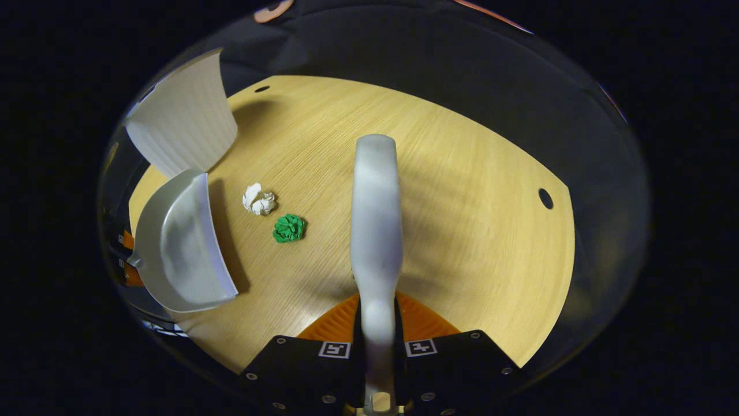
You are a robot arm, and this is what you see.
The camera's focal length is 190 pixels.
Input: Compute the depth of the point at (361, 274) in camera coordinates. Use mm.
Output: 107
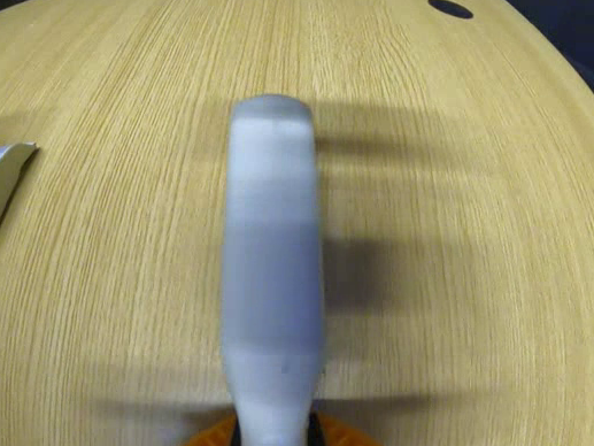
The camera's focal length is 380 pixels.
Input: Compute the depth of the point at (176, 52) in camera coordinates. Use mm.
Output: 224
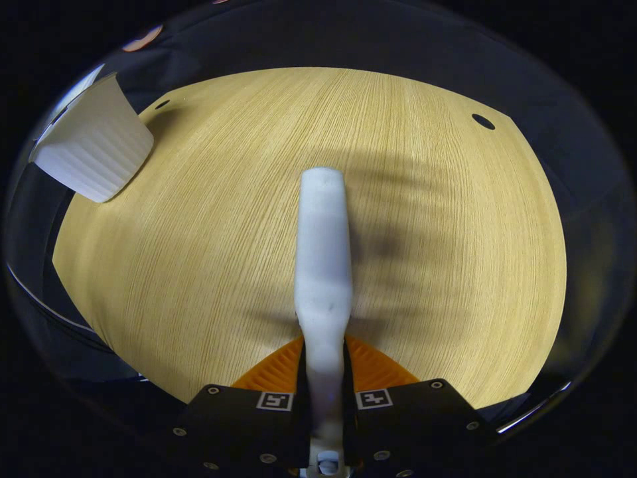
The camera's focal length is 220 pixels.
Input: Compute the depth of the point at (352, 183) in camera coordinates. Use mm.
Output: 189
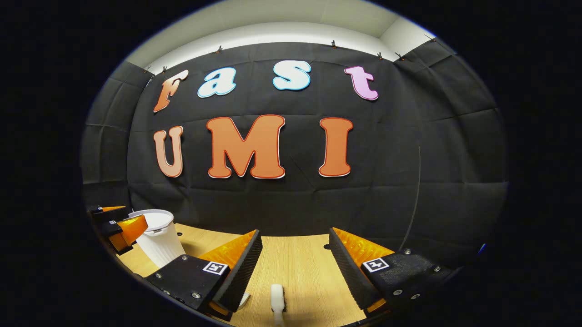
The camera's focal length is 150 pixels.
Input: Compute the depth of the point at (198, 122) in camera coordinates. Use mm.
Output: 565
